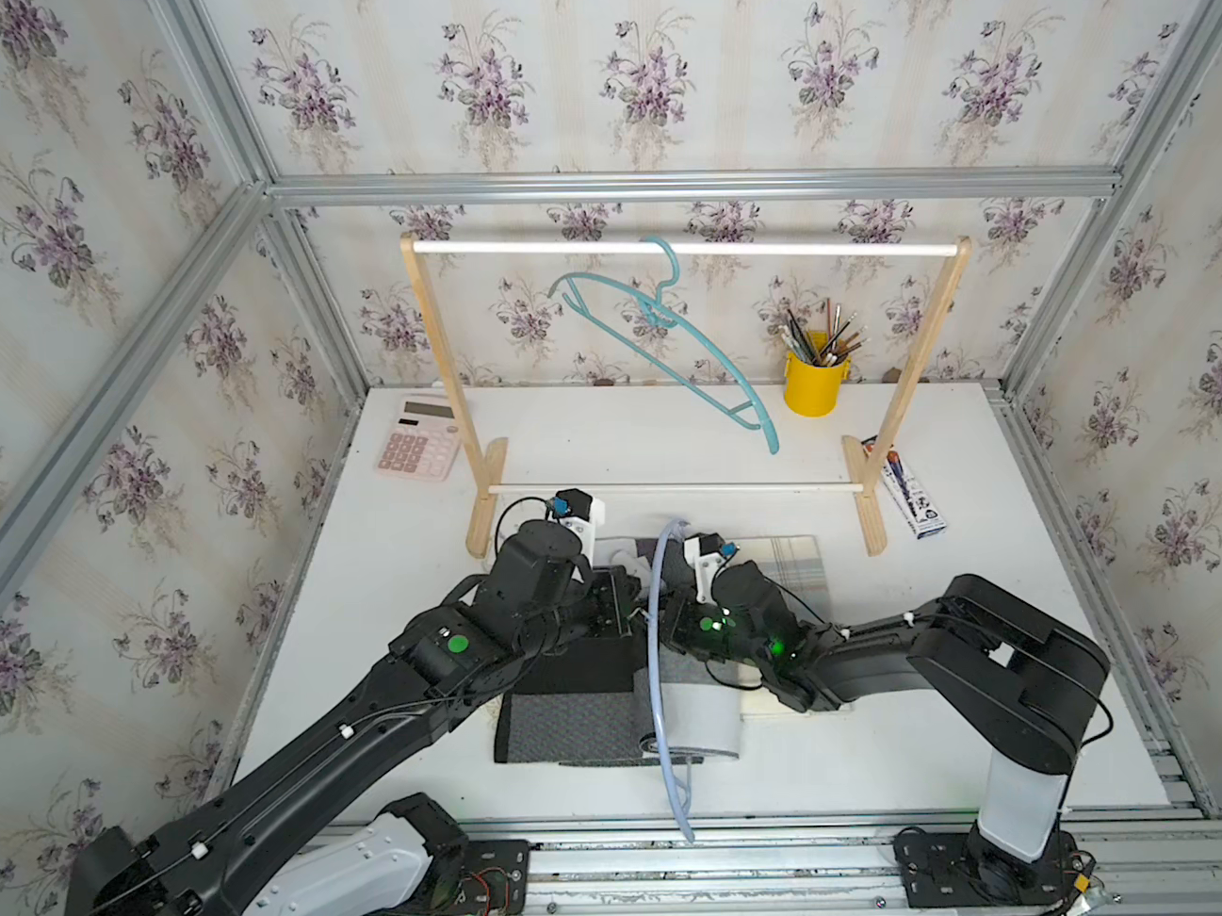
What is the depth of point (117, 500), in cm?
73.7
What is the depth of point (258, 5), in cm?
81.0
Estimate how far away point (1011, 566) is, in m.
1.01
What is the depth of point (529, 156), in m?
0.97
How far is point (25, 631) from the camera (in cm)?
62.4
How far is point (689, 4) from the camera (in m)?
0.83
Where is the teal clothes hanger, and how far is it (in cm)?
(735, 414), 81.9 cm
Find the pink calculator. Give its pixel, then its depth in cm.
(420, 439), 112.9 cm
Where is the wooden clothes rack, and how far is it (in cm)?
(863, 467), 110.4 cm
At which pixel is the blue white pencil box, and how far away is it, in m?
(923, 516), 1.045 m
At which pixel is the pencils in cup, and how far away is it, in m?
(839, 339), 1.141 m
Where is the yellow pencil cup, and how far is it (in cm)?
(812, 390), 116.7 cm
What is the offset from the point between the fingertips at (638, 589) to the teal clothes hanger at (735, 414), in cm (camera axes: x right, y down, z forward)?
11.3, -19.7, 5.5
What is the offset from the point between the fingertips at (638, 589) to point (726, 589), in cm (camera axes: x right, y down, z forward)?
9.4, -0.9, -4.3
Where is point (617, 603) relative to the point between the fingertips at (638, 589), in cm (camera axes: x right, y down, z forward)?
-1.6, -0.9, -10.8
